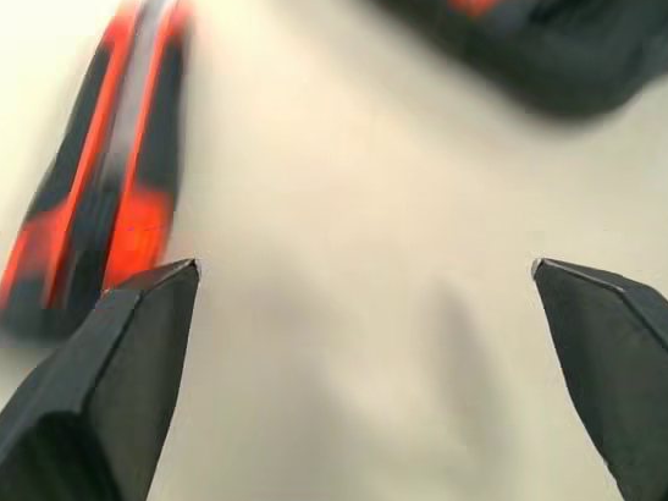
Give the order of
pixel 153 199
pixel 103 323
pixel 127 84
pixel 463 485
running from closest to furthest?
pixel 103 323, pixel 463 485, pixel 153 199, pixel 127 84

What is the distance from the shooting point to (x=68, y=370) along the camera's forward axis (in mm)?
61

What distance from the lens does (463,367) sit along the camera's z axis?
0.132 metres

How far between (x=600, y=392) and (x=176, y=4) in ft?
0.667

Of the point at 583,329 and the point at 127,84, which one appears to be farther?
the point at 127,84

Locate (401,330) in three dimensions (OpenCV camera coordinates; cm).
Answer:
(1.9, 2.2, 13.6)

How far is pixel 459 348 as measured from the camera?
0.134 m

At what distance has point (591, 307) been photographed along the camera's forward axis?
3.28 inches

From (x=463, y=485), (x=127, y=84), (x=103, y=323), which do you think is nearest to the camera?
(x=103, y=323)

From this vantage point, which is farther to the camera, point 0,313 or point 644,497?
point 0,313

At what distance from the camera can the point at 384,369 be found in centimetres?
13.1

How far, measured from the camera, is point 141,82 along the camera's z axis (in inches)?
6.39

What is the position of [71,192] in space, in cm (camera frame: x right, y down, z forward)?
(-7.4, -1.7, 13.6)

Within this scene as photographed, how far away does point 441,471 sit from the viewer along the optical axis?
0.119 metres

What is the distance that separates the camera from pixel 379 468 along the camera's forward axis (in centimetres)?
11.8

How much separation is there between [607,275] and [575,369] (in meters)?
0.018

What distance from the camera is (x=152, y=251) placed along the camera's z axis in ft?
0.439

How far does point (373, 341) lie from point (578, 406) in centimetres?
5.8

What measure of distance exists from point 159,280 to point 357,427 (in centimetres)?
6.7

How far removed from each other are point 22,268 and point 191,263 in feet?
0.188

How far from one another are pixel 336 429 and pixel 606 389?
65 mm

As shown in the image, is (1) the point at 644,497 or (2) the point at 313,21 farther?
(2) the point at 313,21

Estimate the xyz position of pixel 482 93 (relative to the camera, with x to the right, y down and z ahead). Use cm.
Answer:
(5.6, -5.9, 18.2)
